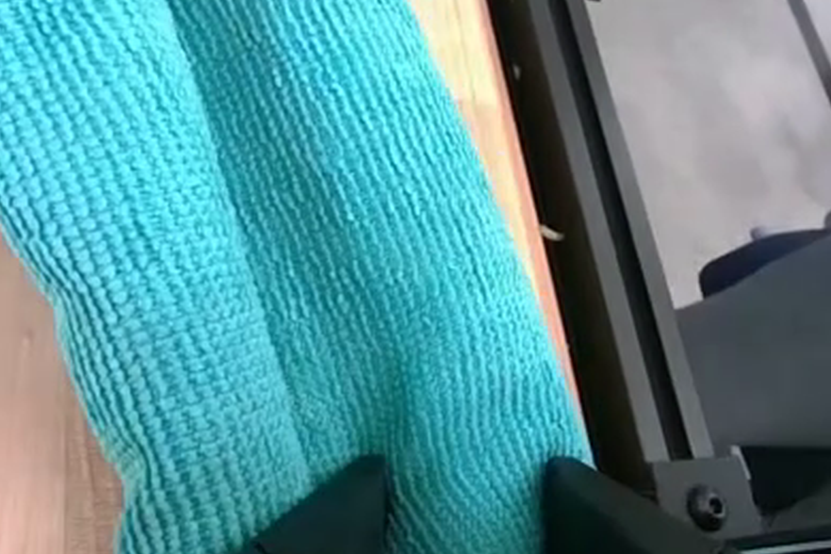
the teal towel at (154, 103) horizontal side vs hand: left
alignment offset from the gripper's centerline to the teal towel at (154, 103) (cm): 4.7 to the left and 5.9 up
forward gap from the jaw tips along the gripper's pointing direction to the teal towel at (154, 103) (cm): 1.4
